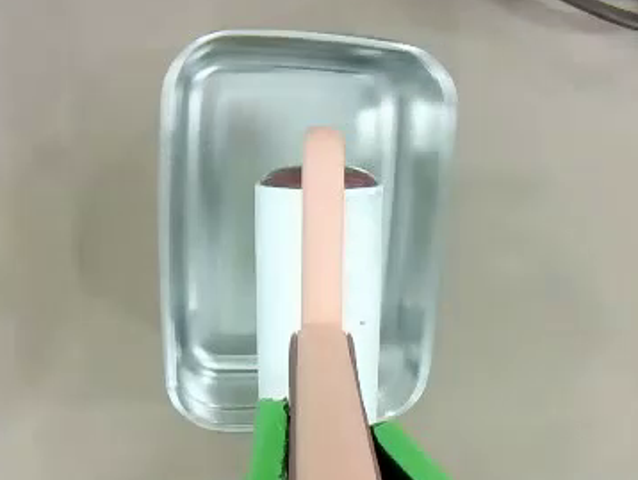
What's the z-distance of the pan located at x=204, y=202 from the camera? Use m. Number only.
0.323
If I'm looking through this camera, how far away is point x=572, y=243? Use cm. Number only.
38.0
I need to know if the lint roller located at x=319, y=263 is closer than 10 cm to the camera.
no
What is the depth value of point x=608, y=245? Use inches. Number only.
15.2
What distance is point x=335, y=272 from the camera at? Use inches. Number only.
7.1
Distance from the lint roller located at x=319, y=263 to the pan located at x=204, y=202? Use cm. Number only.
15.8
